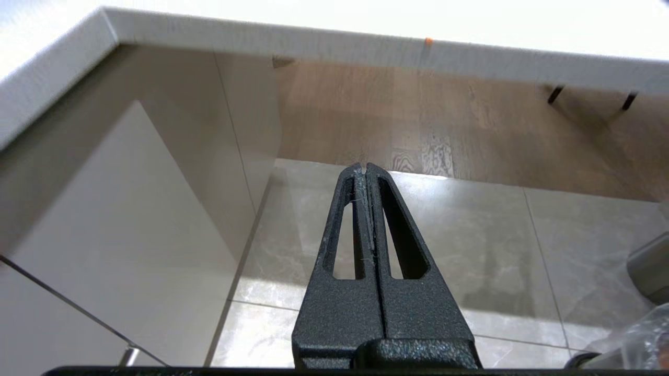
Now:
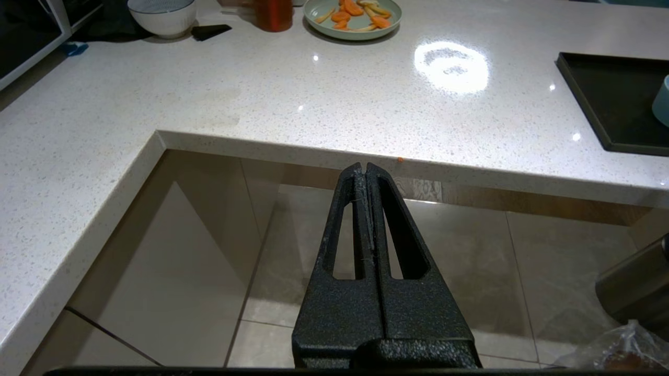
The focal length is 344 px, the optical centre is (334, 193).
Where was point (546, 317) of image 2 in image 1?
[573, 299]
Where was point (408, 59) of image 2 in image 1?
out of view
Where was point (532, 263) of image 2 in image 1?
[555, 241]
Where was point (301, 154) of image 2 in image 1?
[296, 38]
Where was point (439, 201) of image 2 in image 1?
[450, 177]
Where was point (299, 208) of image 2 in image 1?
[298, 183]
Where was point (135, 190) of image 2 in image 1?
[64, 76]
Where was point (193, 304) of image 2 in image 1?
[168, 267]
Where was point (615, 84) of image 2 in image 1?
out of view
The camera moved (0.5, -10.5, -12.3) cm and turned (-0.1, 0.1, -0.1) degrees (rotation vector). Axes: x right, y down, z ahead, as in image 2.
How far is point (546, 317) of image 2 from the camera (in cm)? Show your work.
In image 1: (573, 299)
Lens distortion: small
With the camera's turn undone = (573, 299) rotated by (0.1, -0.1, 0.1) degrees = (572, 299)
Parallax in x = 572 − 546 = 26 px
Pixels from centre = 572 − 334 = 238 px
Depth = (focal length × move right − pixels from centre × move ahead) ÷ parallax = (344 × 0.5 − 238 × (-12.3)) ÷ 26 = (172 − (-2927.4)) ÷ 26 = 3099.4 ÷ 26 = 119.2 cm
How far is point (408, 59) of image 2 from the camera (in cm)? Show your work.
In image 1: out of view, so can't triangulate
Depth ≈ 61.9 cm
